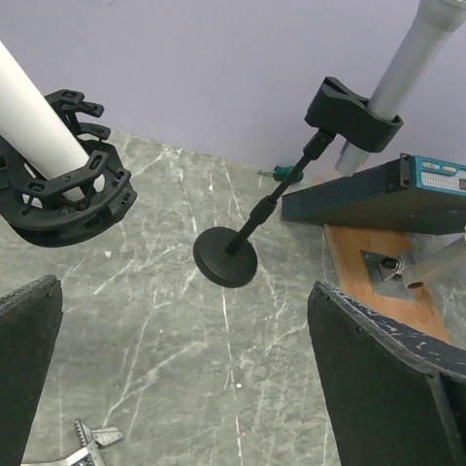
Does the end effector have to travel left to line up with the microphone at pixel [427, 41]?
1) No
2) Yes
1
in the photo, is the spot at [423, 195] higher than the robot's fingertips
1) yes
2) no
1
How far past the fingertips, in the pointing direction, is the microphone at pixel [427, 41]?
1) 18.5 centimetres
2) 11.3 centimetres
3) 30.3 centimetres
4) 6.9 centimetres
3
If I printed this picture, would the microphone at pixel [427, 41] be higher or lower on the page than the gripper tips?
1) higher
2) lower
1
